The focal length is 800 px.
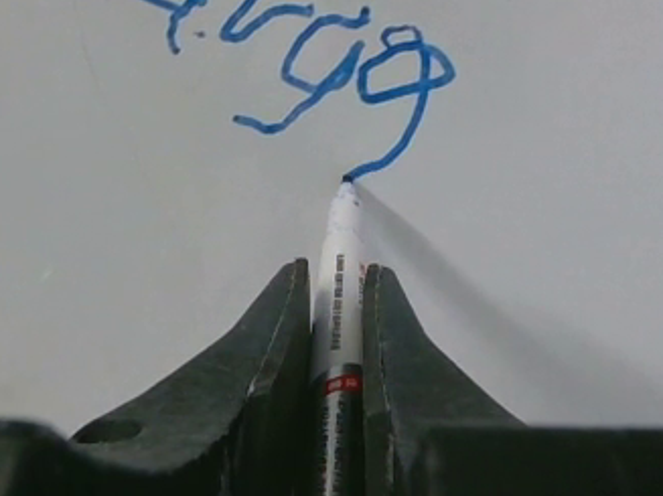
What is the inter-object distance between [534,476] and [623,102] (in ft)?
0.575

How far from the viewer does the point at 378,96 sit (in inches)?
8.08

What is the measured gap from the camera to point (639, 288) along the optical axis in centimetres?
21.5

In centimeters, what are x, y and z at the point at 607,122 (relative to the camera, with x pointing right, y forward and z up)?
(6.9, 19.4, 3.1)

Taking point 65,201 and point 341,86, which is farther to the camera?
point 65,201

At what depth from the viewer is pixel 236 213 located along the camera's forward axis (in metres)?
0.231

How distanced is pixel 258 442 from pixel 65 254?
7.08 inches

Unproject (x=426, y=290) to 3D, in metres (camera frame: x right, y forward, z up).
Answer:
(0.028, 0.230, -0.012)

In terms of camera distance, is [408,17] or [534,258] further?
[534,258]

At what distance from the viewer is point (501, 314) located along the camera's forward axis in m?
0.229

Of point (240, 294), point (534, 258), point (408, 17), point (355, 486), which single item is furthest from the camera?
point (240, 294)

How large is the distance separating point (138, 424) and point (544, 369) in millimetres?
177

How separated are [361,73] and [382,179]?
0.030 meters

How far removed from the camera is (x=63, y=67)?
0.214 meters

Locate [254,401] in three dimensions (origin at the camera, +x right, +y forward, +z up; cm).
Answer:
(-0.8, 8.7, -1.6)

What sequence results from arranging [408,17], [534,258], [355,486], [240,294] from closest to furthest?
1. [355,486]
2. [408,17]
3. [534,258]
4. [240,294]

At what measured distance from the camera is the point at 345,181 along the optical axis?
0.218 m

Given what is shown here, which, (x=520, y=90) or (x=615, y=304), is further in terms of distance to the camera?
(x=615, y=304)

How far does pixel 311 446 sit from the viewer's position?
0.374 feet

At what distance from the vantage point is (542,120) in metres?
0.198

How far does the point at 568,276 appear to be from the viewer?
0.218 metres

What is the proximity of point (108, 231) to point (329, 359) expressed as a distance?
0.136 m

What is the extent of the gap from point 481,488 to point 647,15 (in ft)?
0.566
